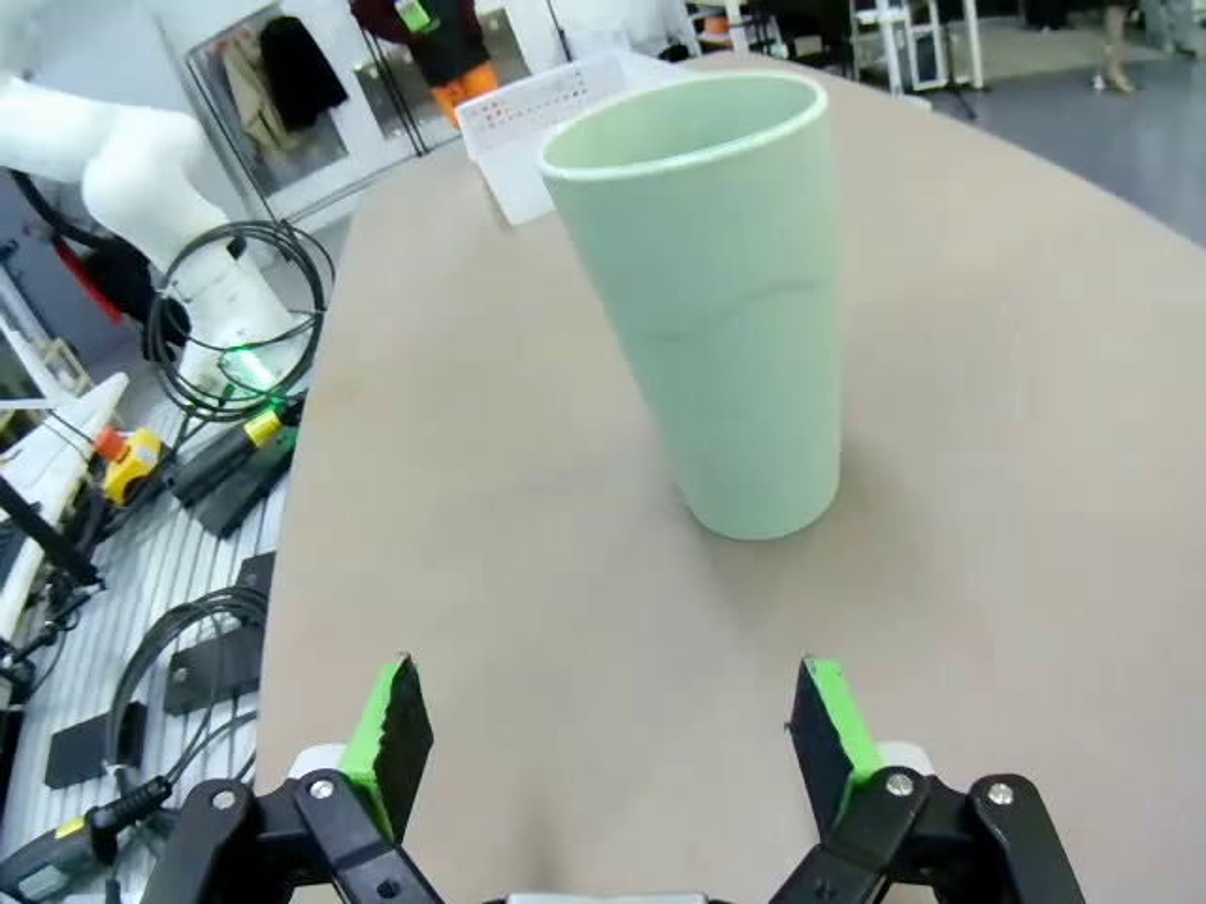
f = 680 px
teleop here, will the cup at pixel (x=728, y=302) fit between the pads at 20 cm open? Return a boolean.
True

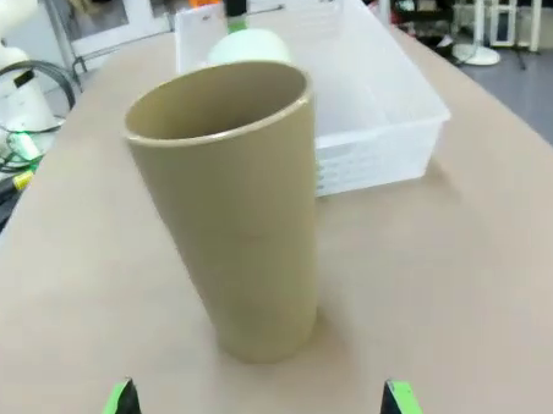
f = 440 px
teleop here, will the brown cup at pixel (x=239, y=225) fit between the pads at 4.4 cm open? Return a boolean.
False

